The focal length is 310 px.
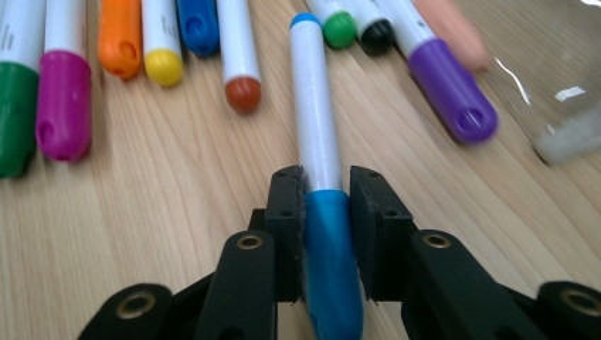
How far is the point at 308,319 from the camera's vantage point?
0.297 ft

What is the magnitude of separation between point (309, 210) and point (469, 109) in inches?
2.97

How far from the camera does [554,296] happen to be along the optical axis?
5.2cm

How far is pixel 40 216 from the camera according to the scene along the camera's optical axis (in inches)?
4.42

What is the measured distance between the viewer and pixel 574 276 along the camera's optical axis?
0.346ft

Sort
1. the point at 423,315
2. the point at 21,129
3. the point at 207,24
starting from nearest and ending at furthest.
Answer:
the point at 423,315, the point at 21,129, the point at 207,24

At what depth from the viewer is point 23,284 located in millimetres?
103

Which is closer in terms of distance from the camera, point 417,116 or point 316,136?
point 316,136

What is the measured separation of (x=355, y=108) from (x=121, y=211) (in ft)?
0.334

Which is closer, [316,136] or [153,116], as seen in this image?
[316,136]

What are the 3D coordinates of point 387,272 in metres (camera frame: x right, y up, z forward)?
(0.020, -0.024, 0.071)

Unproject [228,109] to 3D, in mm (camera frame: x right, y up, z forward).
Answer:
(-31, 26, 133)

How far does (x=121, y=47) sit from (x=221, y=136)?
0.059 m

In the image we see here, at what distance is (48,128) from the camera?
11.3 cm

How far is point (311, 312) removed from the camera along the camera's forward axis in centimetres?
8.0

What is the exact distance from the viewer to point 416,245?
63mm

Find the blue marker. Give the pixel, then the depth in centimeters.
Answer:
(318, 142), 9.6 centimeters

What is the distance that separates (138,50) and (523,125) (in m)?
0.170
